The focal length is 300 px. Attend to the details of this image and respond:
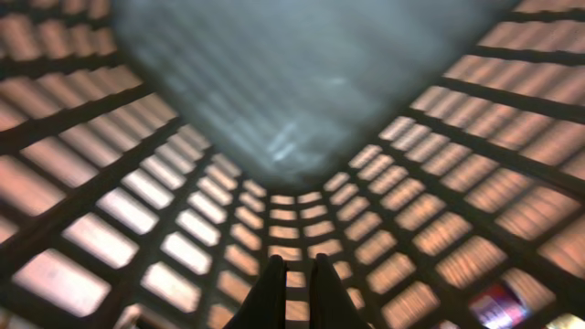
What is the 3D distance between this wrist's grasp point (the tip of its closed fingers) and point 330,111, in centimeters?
19.2

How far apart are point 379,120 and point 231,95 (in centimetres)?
13.2

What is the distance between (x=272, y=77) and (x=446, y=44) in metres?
0.14

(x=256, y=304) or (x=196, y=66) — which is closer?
(x=256, y=304)

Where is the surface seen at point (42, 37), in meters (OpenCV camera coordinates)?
(-0.136, -0.069, 0.158)

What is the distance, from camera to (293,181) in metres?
0.29

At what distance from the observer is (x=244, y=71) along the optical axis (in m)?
0.25

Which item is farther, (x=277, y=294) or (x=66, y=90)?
(x=66, y=90)

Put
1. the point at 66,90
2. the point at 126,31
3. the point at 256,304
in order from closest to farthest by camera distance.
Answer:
the point at 256,304 < the point at 66,90 < the point at 126,31

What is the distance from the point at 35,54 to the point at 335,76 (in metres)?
0.20

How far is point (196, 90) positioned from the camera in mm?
251

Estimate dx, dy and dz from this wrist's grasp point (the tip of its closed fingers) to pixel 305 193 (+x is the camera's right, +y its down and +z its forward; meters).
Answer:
(0.012, -0.007, 0.189)

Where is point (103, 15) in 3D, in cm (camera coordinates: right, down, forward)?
(-14.0, -11.1, 21.6)

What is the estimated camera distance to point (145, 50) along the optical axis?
0.778 ft

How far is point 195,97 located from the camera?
25.3 cm

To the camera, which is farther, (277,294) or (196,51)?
(196,51)

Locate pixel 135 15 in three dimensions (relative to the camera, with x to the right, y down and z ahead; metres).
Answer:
(-0.123, -0.117, 0.228)

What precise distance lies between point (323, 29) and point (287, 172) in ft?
0.42

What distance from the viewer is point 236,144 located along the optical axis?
270mm

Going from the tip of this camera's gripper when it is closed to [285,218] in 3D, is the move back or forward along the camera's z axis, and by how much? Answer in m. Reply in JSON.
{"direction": "forward", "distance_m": 0.163}

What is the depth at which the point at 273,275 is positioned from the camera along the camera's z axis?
0.08 m

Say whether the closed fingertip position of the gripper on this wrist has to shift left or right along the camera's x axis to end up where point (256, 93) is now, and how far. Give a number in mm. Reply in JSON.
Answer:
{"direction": "left", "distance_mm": 31}

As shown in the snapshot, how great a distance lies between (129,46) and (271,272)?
0.23 meters

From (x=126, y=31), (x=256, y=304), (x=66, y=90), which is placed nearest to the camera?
(x=256, y=304)

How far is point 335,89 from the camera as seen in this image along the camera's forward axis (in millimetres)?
260

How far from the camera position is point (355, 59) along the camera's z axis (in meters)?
0.25

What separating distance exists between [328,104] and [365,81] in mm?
37
